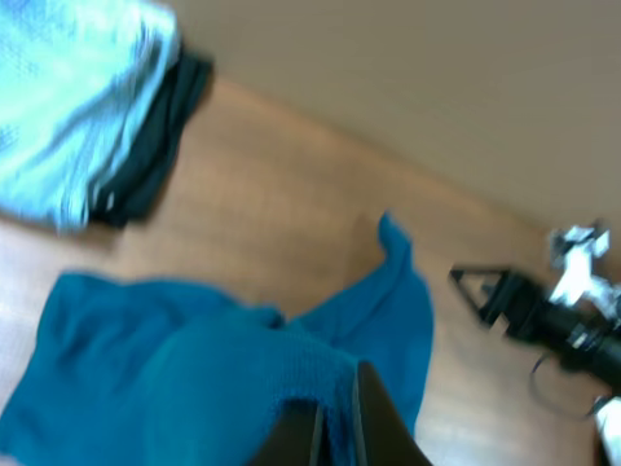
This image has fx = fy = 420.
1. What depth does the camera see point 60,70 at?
approximately 18in
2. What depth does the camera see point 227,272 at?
approximately 20in
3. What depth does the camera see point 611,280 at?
approximately 29in
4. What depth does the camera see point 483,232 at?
approximately 26in
